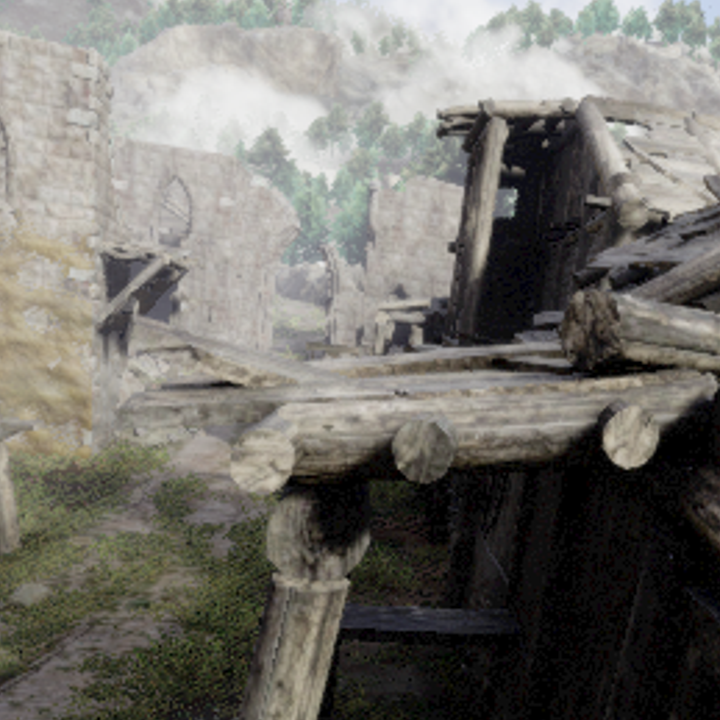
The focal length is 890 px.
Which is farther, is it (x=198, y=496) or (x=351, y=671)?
(x=198, y=496)

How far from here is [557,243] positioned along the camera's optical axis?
23167 millimetres

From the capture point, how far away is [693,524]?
439cm

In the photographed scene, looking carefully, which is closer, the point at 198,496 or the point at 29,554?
the point at 29,554

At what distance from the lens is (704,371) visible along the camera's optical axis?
206 inches

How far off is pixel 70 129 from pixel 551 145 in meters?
13.4

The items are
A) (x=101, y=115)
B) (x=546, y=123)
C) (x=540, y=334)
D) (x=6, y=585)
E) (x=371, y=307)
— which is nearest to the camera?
(x=540, y=334)

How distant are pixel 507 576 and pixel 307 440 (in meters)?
6.55

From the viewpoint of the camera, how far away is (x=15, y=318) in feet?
94.7

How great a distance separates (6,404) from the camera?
28925 mm

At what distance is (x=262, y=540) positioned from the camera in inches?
852

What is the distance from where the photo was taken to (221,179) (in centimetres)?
5289

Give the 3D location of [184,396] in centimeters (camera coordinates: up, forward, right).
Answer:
(-27, 576, -101)

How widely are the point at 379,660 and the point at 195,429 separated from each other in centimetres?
2071

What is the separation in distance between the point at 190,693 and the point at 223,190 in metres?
42.7

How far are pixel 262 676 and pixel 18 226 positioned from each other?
85.1 feet

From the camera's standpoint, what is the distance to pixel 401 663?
14.2 meters

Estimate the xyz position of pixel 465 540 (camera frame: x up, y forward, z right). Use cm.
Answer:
(-300, 1455, 175)

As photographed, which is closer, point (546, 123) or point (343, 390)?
point (343, 390)

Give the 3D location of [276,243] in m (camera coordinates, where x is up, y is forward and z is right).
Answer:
(5.85, 53.23, -4.03)

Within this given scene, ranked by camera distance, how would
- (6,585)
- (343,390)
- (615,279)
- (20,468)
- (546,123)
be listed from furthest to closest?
(20,468)
(546,123)
(6,585)
(615,279)
(343,390)

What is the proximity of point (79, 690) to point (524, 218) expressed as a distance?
19077 millimetres

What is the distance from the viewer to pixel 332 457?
4.79m
